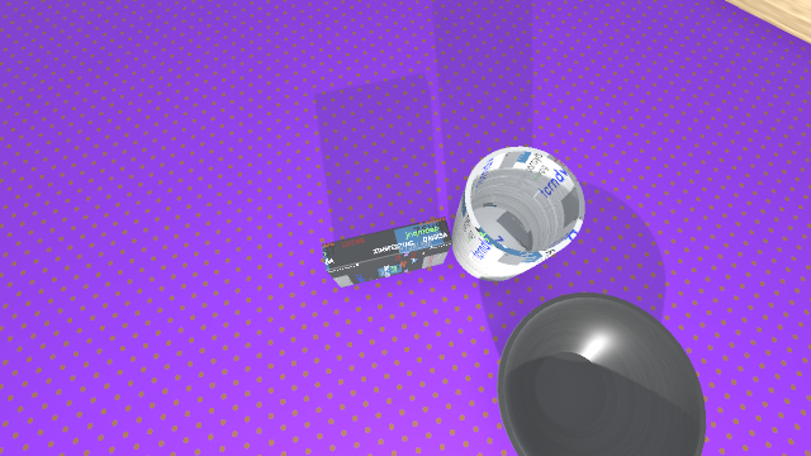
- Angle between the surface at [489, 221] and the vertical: 90°
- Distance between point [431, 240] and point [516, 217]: 13.4 cm
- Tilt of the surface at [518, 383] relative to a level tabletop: 42°
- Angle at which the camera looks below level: 72°
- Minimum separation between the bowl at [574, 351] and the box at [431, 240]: 8.5 cm
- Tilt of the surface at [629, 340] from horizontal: 51°
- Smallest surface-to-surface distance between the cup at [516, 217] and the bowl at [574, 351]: 3.1 cm
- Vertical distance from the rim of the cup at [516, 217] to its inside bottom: 11.2 cm
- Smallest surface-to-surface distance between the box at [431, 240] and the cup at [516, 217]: 1.1 cm
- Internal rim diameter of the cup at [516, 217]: 8.3 cm
